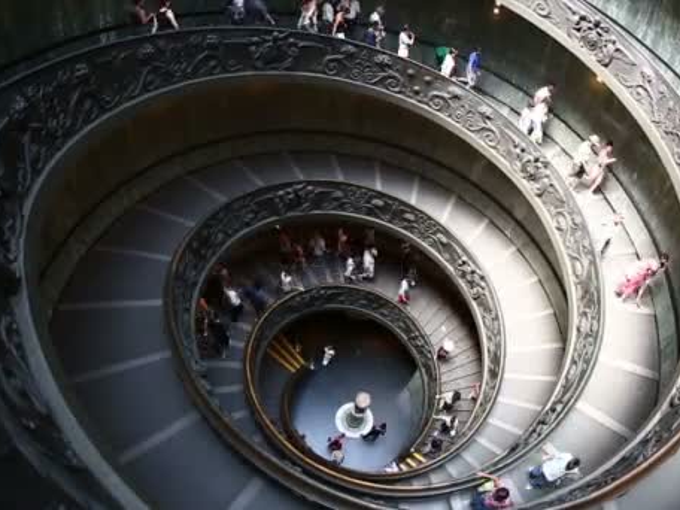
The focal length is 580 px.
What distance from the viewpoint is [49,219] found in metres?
8.97

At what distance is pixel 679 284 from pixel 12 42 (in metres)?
12.1

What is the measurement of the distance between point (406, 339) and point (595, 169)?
6188 mm

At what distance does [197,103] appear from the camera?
11609mm

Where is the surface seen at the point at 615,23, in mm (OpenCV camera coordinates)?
(6092, -5138, 13083)

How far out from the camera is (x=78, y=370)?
848cm

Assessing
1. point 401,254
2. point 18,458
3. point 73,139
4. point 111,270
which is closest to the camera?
point 18,458

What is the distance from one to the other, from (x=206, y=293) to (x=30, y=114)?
6.12 m

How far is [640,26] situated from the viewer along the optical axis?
12.6 metres

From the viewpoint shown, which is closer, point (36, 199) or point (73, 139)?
point (36, 199)

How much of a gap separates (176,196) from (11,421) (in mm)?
8271

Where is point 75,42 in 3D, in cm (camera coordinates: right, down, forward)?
(-496, -398, 1083)

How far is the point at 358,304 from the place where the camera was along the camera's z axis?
15453mm

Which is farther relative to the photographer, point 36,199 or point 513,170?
point 513,170

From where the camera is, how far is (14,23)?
9.73m

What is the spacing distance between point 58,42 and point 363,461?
37.8 feet

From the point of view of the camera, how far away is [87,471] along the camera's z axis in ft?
14.7

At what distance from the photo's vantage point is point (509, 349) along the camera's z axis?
12548 millimetres

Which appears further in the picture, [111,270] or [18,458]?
[111,270]

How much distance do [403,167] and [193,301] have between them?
6.66 meters

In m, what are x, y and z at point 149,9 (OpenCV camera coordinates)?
(-3.89, -5.01, 11.84)

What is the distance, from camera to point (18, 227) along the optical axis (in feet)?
21.2

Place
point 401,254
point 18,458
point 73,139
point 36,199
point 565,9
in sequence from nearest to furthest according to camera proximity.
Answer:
point 18,458, point 36,199, point 73,139, point 565,9, point 401,254
